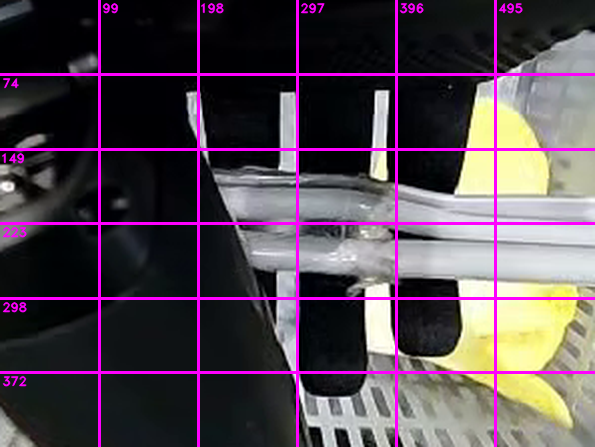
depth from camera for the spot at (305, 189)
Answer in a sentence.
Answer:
The camera's distance to the spot at (305, 189) comes out to 4.3in.
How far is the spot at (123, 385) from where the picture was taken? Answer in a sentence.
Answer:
The spot at (123, 385) lies at roughly 2.5in from the camera.
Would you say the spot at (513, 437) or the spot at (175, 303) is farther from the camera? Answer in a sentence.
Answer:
Looking at the spot at (513, 437) and the spot at (175, 303), the one further back is the spot at (513, 437).
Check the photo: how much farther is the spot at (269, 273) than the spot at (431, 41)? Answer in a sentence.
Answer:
From the camera, the spot at (269, 273) is more distant than the spot at (431, 41) by 1.9in.
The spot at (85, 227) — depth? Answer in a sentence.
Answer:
In this image, the depth of the spot at (85, 227) is roughly 2.1in.
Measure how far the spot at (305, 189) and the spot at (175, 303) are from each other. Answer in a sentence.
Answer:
Taking depth into account, the spot at (305, 189) and the spot at (175, 303) are 2.0in apart.
